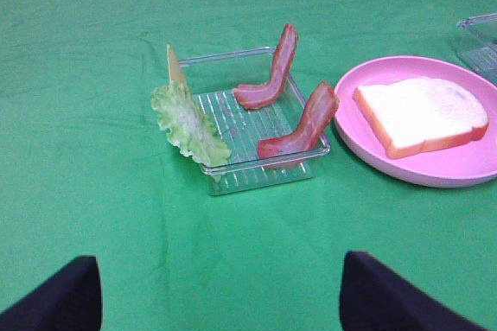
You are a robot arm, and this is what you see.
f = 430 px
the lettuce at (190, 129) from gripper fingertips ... 32 centimetres.
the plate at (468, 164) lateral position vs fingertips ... 28 centimetres right.
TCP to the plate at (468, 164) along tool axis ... 34 centimetres.
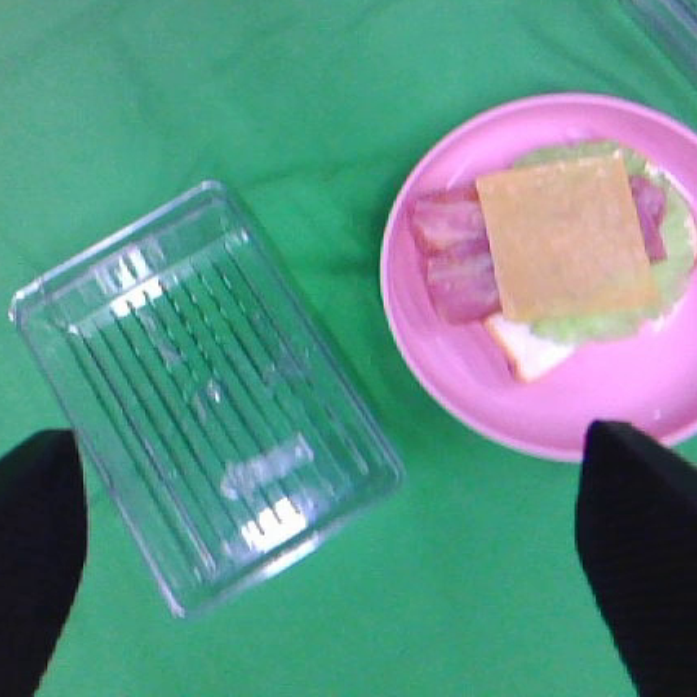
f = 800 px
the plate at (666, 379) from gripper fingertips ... 38 centimetres.
